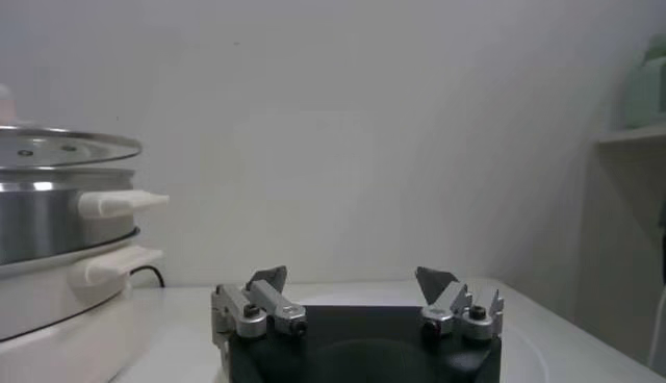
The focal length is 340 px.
- lens-to-steamer near (52,231) distance: 0.284m
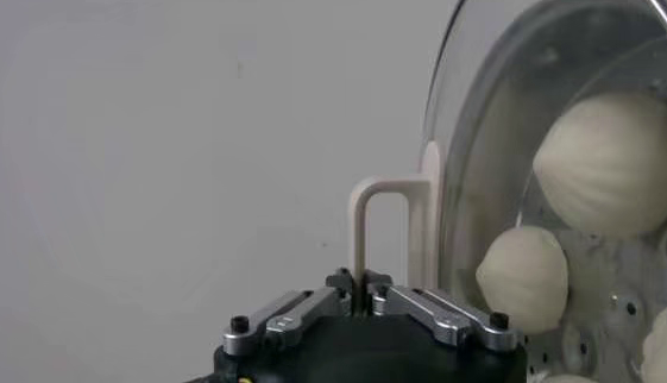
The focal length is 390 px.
- lens-to-handle near (376,232) distance: 0.531m
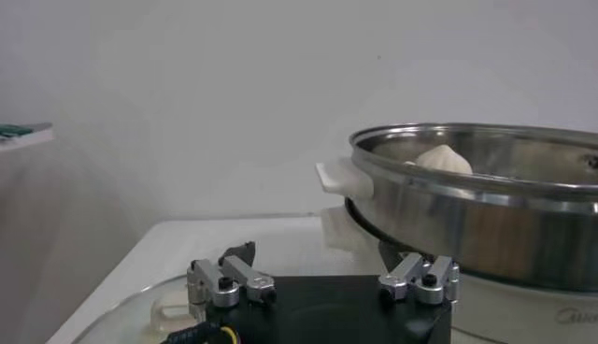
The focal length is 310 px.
- lens-to-steamer wall near (486,210) distance: 0.202m
